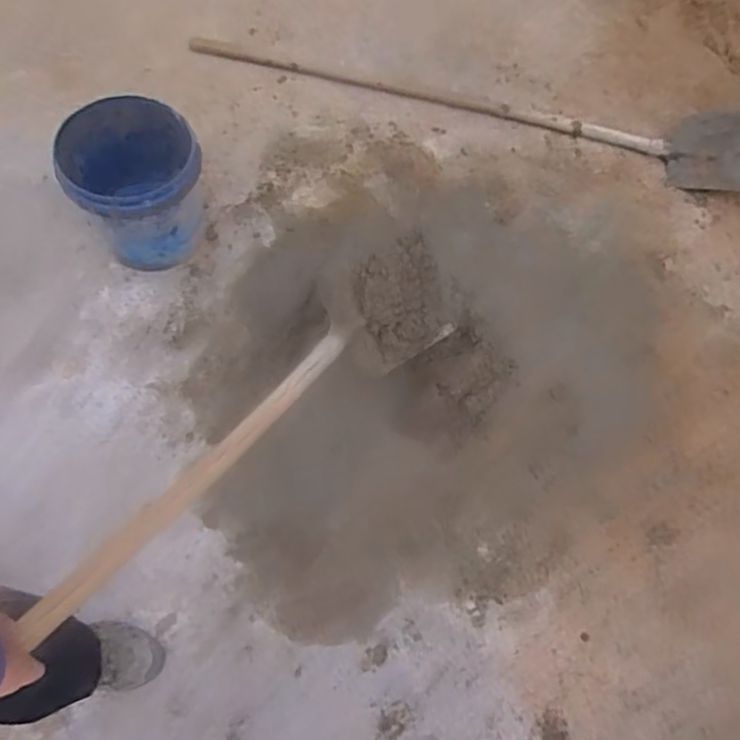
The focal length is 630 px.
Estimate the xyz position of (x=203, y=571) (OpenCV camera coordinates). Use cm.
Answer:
(-29.3, 35.6, 111.3)

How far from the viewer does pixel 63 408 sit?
1.22 metres

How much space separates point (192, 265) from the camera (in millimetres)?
1388

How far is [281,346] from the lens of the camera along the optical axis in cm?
129.6

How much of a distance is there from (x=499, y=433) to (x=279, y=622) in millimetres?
548

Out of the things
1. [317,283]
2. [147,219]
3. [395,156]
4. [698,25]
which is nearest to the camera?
[147,219]

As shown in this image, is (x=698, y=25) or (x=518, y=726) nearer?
(x=518, y=726)

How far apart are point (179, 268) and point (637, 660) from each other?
118.8cm

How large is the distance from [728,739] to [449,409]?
73.9cm

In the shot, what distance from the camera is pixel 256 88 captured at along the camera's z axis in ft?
5.25

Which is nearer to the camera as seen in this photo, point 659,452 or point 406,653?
point 406,653

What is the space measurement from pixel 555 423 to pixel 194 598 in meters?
0.77

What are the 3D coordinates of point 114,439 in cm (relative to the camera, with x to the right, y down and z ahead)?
(-48.6, 13.3, 120.0)

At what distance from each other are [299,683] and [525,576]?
44.6 centimetres

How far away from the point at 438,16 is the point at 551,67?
13.61 inches

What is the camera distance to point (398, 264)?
3.780ft

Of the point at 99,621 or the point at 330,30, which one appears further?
the point at 330,30

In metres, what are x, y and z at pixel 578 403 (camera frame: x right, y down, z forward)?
(0.439, 0.071, 1.331)

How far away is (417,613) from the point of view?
113.3cm

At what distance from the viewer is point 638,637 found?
1.14 metres

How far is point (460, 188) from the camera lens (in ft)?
5.05

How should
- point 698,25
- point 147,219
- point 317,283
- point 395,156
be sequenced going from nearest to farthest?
point 147,219, point 317,283, point 395,156, point 698,25

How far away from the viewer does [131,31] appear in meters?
1.65
